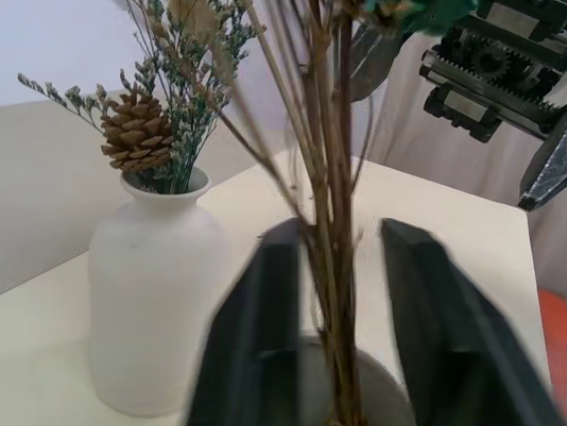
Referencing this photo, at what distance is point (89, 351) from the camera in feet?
0.947

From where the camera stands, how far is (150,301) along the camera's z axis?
223 millimetres

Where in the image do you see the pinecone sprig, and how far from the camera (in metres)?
(139, 129), 0.205 metres

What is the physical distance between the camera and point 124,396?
0.251m

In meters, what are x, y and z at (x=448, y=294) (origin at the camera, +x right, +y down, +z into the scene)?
(0.029, 0.014, 0.071)

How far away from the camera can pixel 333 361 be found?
0.353 feet

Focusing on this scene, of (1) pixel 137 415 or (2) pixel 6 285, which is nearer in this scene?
(1) pixel 137 415

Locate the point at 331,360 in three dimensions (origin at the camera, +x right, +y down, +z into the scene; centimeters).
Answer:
(1.2, 3.8, 10.8)

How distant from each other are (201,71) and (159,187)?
0.063 m

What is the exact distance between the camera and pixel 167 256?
0.218m

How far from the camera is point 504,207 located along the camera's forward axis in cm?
67.1

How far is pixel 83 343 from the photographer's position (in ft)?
0.965

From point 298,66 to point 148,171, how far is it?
0.470ft

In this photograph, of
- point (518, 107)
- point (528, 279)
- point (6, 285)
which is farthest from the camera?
point (528, 279)

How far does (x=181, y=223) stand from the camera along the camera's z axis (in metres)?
0.221

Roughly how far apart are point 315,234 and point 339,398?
0.046 metres

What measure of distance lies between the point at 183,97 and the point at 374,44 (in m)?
0.099

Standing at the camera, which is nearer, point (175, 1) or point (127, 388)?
point (175, 1)
